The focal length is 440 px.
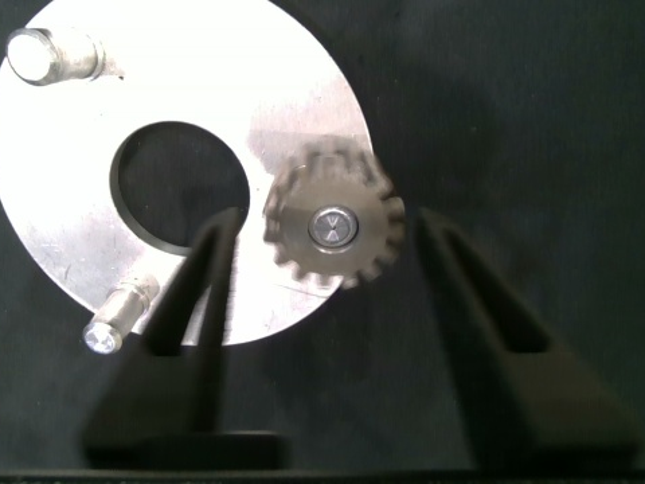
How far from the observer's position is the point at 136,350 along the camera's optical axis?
0.076 m

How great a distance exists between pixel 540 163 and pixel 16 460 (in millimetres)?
296

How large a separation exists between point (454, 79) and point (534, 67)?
0.024 m

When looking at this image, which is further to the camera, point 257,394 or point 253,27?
point 257,394

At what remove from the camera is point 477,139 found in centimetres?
15.1

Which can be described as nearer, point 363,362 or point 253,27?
point 253,27

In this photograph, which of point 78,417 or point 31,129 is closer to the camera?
point 31,129

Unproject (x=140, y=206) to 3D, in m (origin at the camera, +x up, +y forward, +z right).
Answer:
(0.014, 0.161, -0.069)

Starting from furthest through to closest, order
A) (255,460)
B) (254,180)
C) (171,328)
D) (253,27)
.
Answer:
(254,180) → (253,27) → (171,328) → (255,460)

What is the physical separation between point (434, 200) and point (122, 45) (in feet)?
0.379

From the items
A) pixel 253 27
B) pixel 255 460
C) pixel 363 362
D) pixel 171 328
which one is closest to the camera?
pixel 255 460

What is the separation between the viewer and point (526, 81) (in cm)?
14.3

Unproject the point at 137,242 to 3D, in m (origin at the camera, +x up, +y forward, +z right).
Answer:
(0.000, 0.162, -0.071)

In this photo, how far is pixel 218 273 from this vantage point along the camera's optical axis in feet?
0.330

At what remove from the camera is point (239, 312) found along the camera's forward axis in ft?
0.574

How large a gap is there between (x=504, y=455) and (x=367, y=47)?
0.117 metres

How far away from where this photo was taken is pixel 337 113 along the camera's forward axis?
0.140m

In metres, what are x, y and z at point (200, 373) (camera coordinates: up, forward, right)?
(-0.022, 0.073, -0.021)

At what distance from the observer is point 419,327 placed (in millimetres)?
186

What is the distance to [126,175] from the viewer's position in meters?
0.155

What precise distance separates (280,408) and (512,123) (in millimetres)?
157

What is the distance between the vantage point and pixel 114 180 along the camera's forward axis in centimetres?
15.4

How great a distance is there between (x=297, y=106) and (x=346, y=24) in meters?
0.029
